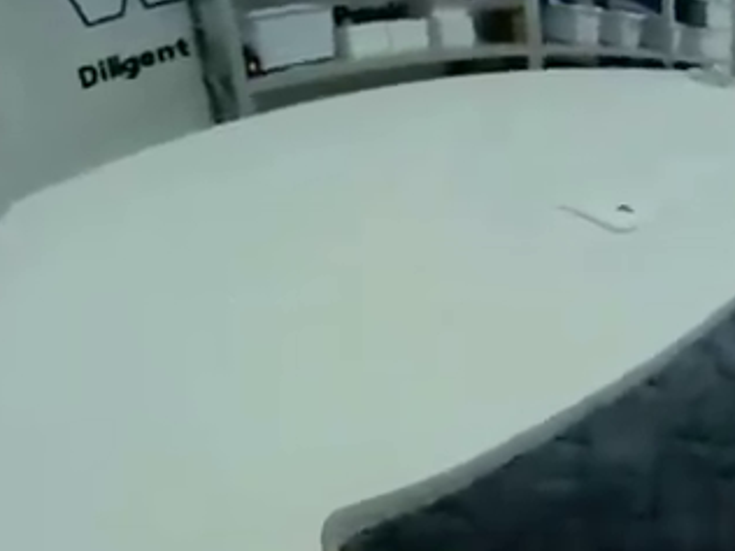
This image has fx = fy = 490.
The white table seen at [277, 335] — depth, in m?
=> Roughly 0.217 m
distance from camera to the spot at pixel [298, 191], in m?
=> Roughly 0.385 m
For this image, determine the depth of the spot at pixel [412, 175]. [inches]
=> Roughly 15.2 in
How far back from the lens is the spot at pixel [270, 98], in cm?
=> Roughly 226.6 cm
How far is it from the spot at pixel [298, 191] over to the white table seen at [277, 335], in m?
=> Roughly 0.193 m
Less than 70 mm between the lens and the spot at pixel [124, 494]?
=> No
